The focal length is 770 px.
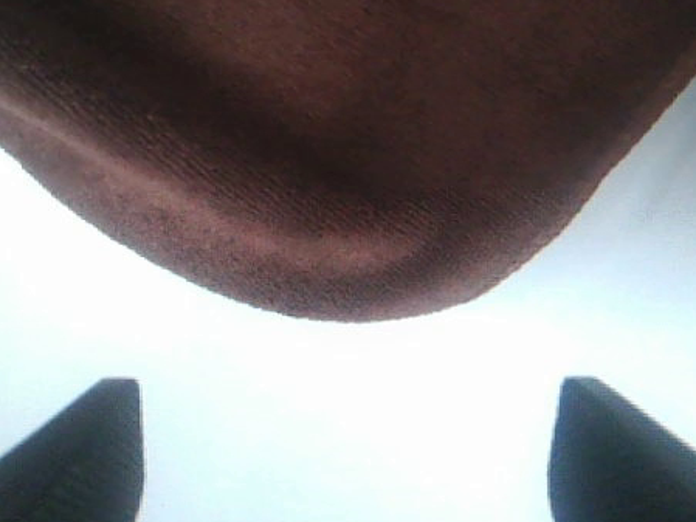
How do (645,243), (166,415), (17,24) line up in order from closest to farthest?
(17,24), (645,243), (166,415)

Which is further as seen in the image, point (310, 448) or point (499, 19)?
point (310, 448)

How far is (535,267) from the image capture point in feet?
0.622

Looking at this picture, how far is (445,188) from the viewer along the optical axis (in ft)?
0.553

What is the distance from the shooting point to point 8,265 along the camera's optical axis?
0.202 meters

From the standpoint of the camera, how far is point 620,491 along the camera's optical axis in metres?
0.098

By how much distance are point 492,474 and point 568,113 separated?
0.391 ft

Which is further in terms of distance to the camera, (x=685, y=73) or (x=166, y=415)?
(x=166, y=415)

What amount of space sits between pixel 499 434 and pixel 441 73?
0.369 ft

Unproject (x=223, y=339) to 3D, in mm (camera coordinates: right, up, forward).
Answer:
(-34, -21, 211)

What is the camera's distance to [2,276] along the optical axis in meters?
0.204

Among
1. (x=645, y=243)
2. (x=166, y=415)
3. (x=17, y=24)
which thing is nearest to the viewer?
(x=17, y=24)

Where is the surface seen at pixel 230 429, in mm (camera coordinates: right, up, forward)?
(-35, -50, 231)

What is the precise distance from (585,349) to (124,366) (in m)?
0.125

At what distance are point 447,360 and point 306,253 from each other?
0.061 m

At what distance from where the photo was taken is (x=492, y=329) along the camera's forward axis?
0.660ft

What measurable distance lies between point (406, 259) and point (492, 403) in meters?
0.066

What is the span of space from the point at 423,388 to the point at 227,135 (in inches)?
3.70

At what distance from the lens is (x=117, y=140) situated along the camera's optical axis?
157 mm

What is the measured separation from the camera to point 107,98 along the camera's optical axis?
0.507 ft

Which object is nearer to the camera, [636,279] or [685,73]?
[685,73]

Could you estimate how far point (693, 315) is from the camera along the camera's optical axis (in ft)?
0.635

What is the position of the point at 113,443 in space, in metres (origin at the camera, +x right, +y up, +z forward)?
(-0.032, -0.025, 0.107)
